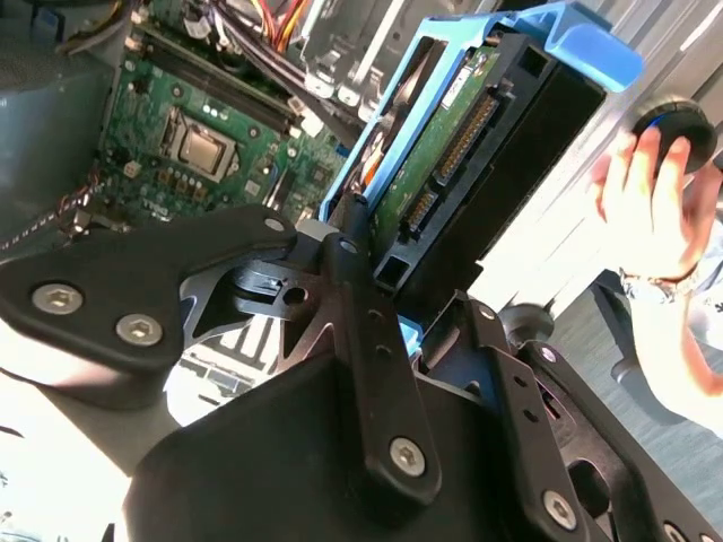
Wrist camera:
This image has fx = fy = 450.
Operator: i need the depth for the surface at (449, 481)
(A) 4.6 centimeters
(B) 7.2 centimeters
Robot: B
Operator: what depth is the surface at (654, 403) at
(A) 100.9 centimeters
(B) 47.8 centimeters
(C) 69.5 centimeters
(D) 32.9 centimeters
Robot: C
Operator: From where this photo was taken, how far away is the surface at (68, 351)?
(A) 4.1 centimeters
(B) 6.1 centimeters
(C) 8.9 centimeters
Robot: B
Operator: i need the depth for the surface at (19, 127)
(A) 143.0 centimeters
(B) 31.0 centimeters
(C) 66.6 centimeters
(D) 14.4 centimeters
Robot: B
